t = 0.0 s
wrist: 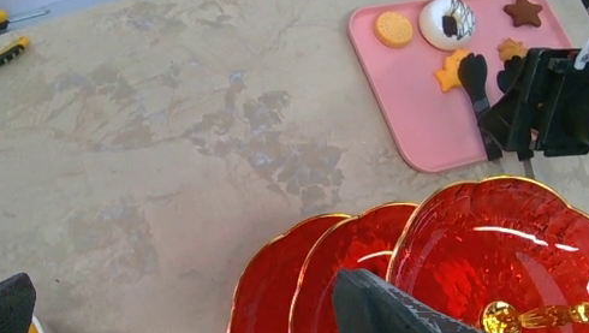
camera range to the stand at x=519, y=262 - 31.4 cm
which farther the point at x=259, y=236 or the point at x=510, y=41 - The point at x=510, y=41
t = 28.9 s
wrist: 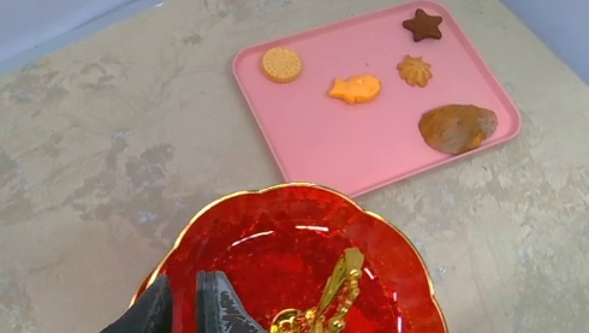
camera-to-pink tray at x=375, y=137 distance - 62.0 cm
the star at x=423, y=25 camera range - 70.5 cm
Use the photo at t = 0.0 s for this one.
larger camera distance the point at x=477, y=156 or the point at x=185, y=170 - The point at x=477, y=156
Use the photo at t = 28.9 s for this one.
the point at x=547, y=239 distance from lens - 61.3 cm
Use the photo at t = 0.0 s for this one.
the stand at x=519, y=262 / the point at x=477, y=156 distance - 33.5 cm
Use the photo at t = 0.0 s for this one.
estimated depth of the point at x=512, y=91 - 54.2 cm
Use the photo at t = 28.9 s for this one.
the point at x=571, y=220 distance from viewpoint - 63.1 cm
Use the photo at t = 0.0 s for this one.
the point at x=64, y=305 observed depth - 42.7 cm
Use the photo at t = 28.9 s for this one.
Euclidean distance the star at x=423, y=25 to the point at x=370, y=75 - 11.1 cm
